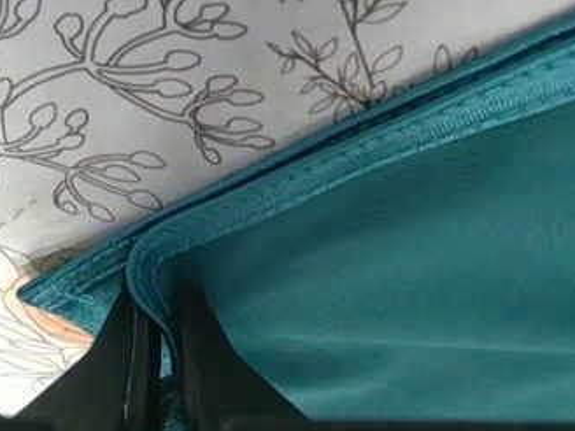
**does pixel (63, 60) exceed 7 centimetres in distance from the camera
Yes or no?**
yes

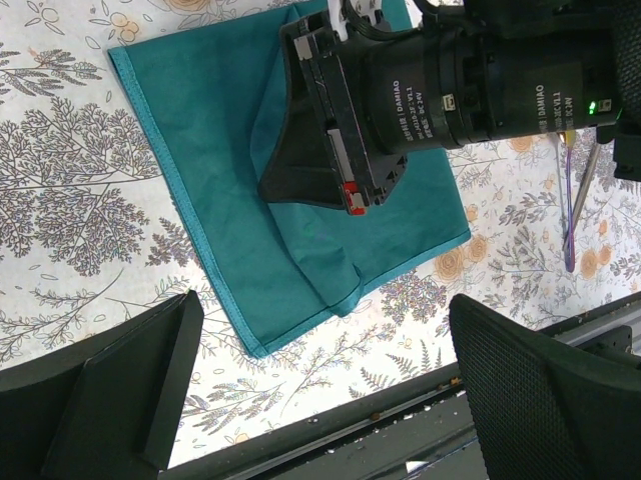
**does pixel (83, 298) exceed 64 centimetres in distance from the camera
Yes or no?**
no

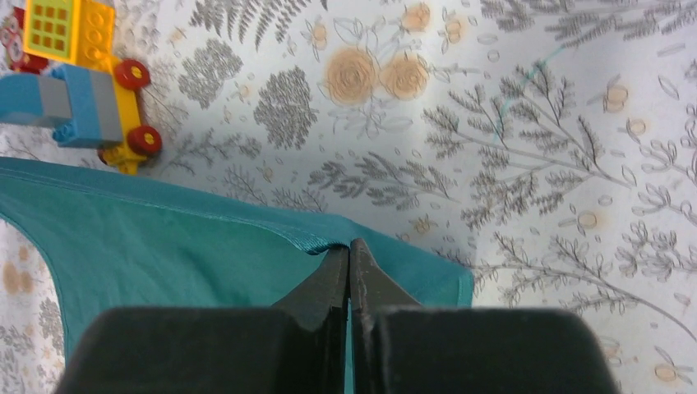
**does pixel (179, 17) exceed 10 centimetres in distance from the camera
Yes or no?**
yes

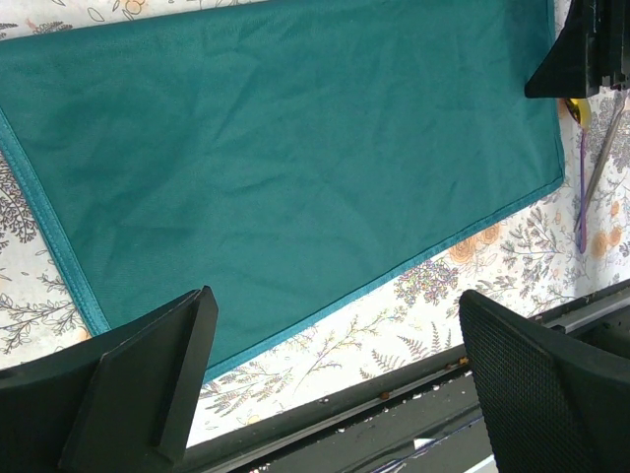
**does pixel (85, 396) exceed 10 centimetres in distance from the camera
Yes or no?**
no

